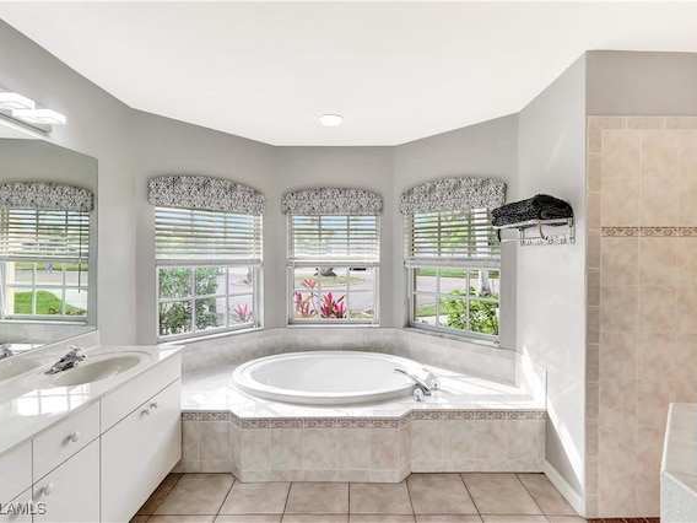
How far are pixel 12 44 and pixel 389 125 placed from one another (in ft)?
7.38

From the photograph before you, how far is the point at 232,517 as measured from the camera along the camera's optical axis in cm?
200

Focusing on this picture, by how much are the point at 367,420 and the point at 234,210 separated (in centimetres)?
204

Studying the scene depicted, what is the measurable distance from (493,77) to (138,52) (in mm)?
1945

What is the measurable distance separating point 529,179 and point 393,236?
1.31 meters

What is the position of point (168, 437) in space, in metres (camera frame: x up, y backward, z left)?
(-1.02, -2.21, 1.04)

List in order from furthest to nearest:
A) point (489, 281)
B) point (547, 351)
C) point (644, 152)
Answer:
point (489, 281), point (547, 351), point (644, 152)

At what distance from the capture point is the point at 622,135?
197cm

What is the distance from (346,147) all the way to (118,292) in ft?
7.24

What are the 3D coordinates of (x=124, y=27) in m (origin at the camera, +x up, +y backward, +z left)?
(1.07, -1.76, 1.02)

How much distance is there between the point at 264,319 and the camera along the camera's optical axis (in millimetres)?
3534

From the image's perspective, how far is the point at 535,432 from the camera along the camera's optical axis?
7.84 ft

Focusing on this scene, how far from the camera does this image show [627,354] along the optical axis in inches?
78.1

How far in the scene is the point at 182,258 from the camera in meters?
3.05

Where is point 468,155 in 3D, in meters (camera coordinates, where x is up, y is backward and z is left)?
(0.86, -3.09, -0.98)

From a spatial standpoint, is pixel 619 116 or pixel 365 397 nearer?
pixel 619 116

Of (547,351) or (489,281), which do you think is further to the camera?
(489,281)

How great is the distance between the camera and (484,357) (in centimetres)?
299

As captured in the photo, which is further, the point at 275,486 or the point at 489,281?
the point at 489,281

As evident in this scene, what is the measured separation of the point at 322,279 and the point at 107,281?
5.79 ft

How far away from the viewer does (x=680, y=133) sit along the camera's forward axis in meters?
1.94

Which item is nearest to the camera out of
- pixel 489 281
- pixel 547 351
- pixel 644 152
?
pixel 644 152

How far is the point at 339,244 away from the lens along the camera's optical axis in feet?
11.9
